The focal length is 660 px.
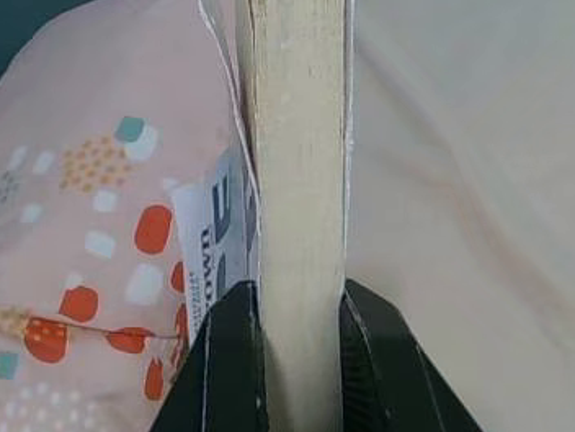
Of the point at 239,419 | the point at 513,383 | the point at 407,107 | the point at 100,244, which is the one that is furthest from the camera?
the point at 407,107

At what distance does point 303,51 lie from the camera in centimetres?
11.1

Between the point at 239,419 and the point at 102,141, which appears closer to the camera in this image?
the point at 239,419

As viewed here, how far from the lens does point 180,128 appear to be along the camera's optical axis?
530 mm

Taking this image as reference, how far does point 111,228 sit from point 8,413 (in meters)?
0.142

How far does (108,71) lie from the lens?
57.9 cm

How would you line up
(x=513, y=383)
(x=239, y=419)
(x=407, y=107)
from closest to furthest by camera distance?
1. (x=239, y=419)
2. (x=513, y=383)
3. (x=407, y=107)

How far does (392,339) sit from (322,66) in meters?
0.049

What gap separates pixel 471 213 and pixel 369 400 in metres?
0.410

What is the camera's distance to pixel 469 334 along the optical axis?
0.425 m

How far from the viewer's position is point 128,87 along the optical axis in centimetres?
55.7

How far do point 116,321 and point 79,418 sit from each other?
6.7cm

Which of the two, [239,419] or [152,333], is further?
[152,333]

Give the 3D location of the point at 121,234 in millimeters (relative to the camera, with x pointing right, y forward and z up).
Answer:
(-120, 473, -14)

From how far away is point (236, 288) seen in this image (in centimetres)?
10.1

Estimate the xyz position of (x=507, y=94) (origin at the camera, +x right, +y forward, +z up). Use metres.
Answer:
(0.166, 0.515, 0.092)

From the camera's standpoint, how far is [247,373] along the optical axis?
0.258 feet

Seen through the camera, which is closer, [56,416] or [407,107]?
[56,416]

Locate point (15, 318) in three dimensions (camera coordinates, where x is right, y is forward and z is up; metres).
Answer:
(-0.185, 0.441, -0.070)

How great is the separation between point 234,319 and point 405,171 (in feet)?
1.449

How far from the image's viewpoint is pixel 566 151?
1.531 ft

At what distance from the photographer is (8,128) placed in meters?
0.582

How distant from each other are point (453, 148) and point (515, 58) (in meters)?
0.093
